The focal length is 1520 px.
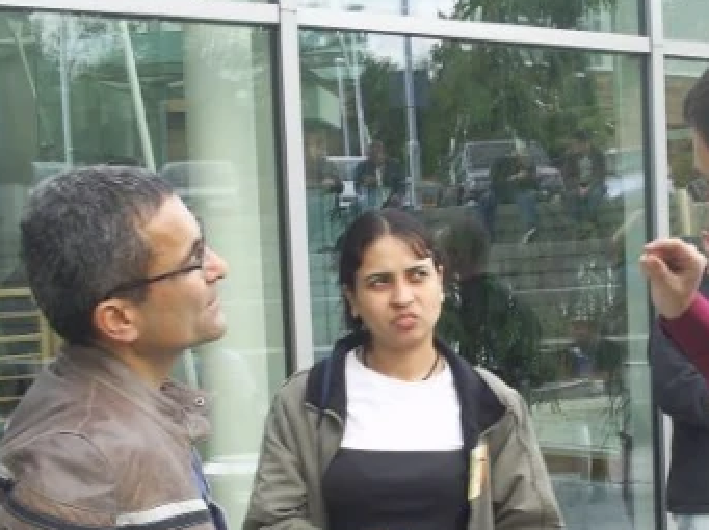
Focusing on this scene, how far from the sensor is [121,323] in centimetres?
210

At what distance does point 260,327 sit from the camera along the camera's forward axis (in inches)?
210

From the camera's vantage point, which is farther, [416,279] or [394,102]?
[394,102]

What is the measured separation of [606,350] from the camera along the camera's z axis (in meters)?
6.48

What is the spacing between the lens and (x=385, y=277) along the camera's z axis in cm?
327

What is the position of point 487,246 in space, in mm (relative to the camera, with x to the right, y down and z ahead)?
(528, -75, 6040)

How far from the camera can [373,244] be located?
3307mm

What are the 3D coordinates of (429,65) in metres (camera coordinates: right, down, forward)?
(0.28, -0.75, 5.80)

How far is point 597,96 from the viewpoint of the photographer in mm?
6403

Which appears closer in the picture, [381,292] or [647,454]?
[381,292]

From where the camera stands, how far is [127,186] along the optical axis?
7.06 ft

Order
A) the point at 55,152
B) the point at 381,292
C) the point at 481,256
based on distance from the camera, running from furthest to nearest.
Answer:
the point at 481,256 > the point at 55,152 > the point at 381,292

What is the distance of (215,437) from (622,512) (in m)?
2.06

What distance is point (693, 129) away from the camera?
2.34 m

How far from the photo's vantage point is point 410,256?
3.29 meters

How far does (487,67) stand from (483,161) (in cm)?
36

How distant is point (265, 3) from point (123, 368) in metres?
3.39

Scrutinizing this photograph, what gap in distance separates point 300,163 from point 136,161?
56 cm

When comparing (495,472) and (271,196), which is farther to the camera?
(271,196)

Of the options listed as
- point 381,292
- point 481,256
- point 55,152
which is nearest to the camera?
point 381,292

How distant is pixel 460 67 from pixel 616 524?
82.2 inches

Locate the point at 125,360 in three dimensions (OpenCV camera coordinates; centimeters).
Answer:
(-32, 13, 214)

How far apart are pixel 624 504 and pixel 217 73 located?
2.63m
